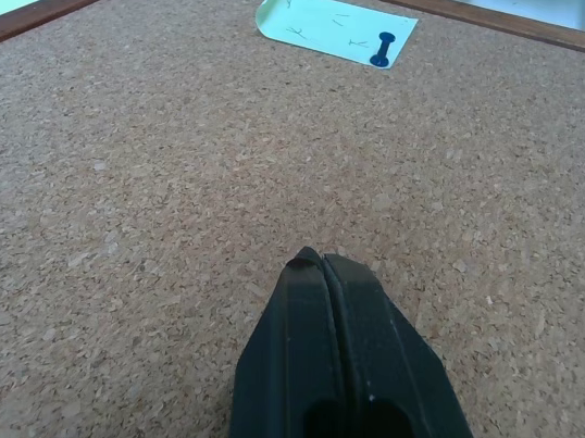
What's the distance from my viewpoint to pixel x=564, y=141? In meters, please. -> 0.155 meters.
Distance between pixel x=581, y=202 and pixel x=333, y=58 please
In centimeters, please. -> 11.1 centimeters.
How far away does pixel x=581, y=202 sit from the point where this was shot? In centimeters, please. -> 13.4 centimeters.
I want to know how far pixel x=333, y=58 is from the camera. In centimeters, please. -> 18.9 centimeters.
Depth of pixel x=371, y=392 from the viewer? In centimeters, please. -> 5.6 centimeters.
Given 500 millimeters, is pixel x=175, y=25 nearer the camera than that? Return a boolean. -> True
